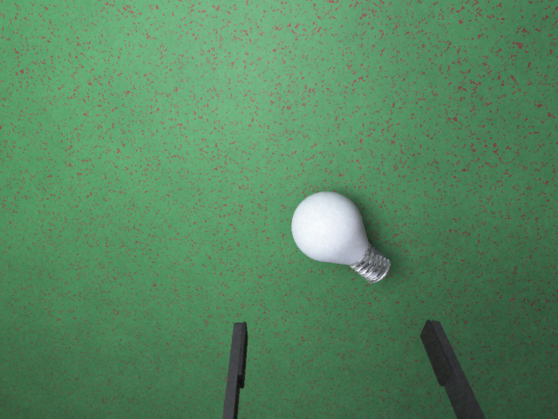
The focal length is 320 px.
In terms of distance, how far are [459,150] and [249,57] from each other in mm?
175

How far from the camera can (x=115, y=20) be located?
24.3 cm

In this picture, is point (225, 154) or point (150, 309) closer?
point (225, 154)

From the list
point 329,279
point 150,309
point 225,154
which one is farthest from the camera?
point 150,309

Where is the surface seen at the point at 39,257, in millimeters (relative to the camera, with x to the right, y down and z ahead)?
(-262, 52, 346)

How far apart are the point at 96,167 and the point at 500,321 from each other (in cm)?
40.3

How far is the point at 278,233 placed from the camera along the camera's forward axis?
29.2 centimetres

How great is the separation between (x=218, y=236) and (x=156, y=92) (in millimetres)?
136

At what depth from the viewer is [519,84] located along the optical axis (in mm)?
220

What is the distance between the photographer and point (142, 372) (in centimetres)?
39.4

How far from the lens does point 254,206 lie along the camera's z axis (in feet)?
0.936

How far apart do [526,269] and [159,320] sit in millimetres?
365

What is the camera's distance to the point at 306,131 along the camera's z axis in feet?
0.832

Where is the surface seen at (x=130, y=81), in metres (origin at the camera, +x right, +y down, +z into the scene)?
(-0.122, -0.105, 0.259)

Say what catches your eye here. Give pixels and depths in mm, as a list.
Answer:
- bulb [336,235]: 224 mm

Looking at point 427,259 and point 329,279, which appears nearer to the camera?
point 427,259

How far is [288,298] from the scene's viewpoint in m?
0.318

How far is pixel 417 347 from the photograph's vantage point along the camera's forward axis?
31.9 cm
